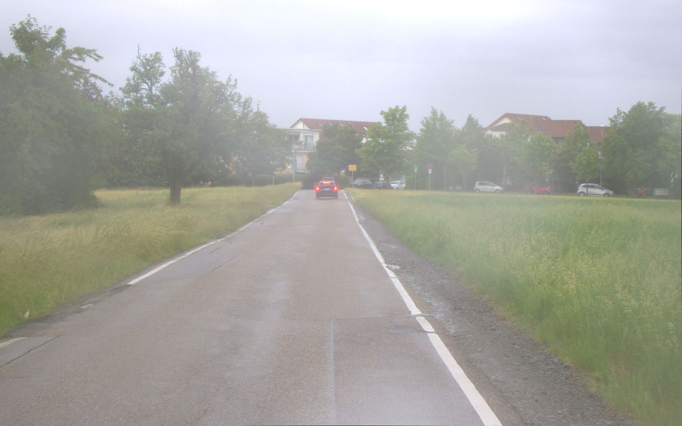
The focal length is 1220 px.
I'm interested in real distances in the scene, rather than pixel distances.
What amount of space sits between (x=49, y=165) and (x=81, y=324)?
3435 centimetres

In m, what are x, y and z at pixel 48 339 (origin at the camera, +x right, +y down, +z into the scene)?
(-2.92, 1.31, 12.22)

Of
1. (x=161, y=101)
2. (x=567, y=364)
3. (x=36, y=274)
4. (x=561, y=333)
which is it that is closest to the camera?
(x=567, y=364)

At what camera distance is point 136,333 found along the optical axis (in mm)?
12632

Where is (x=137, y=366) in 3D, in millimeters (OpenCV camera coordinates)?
(-1718, 1337, 10392)

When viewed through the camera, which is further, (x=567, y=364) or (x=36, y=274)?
(x=36, y=274)

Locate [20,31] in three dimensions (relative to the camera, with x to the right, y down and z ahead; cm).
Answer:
(-1529, -845, 5839)

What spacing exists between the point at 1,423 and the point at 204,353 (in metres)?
3.55

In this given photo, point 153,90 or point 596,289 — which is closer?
point 596,289

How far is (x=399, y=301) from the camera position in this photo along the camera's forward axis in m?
16.7

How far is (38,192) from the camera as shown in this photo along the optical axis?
169 ft

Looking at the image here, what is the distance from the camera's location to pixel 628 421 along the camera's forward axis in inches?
331

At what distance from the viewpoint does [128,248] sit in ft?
69.6

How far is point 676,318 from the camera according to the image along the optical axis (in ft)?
33.7

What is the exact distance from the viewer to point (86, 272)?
18.4 m

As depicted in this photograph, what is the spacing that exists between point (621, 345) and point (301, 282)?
29.2ft

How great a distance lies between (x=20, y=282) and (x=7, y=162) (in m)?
33.1

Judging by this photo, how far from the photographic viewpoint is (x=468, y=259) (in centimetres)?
2205

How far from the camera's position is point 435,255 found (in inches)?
1030

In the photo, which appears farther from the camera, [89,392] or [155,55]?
[155,55]

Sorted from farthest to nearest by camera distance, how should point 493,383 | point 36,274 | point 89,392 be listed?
point 36,274 > point 493,383 > point 89,392

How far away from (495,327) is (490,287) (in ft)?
12.7

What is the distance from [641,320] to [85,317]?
6747 millimetres
